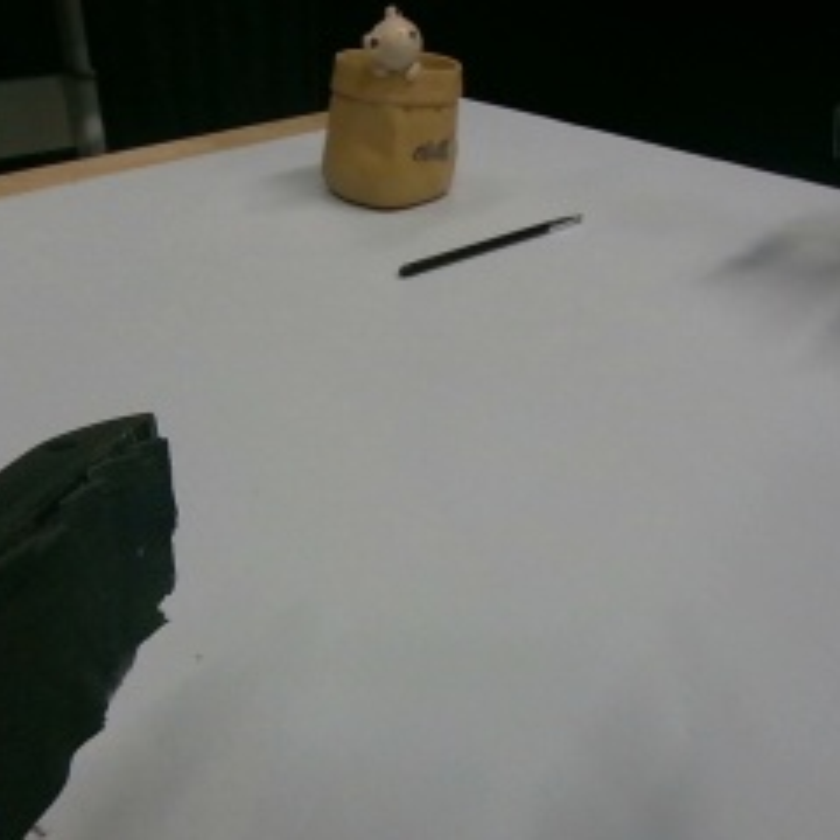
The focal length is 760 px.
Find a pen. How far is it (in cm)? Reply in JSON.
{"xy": [554, 225], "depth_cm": 46.3}
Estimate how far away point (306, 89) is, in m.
2.775
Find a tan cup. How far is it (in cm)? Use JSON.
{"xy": [393, 113], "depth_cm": 42.5}
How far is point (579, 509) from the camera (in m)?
0.245
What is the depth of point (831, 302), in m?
0.406
